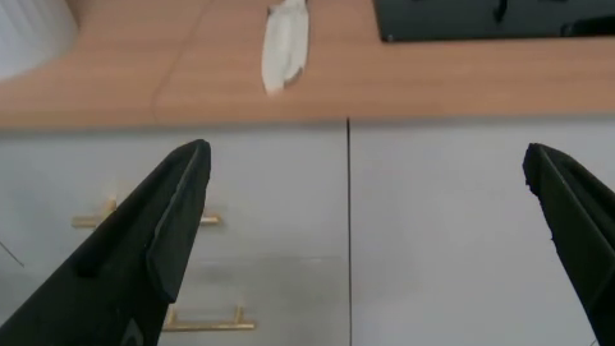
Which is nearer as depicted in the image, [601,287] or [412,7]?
[601,287]

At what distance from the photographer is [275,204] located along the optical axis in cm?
43.7

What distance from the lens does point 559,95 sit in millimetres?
331

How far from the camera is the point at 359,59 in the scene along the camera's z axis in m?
0.381

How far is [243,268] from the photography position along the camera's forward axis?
54.4 cm

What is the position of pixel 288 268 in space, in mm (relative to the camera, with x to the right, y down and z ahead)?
(-24, 124, 546)

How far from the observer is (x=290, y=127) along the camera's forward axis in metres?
0.347

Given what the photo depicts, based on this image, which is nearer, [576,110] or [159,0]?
[576,110]

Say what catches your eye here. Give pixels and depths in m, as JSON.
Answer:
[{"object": "knife", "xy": [283, 30], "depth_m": 0.407}]

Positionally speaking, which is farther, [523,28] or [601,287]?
[523,28]

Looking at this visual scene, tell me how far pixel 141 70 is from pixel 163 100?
0.057 metres

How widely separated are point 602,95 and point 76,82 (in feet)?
1.491

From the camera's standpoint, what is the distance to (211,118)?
0.349m

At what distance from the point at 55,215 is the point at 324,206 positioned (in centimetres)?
28.1

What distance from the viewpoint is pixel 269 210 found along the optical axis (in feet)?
1.461

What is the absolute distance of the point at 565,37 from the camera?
0.380m

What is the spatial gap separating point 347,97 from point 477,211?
20.9 cm

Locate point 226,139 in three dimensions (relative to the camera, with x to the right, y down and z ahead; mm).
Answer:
(-68, -29, 363)
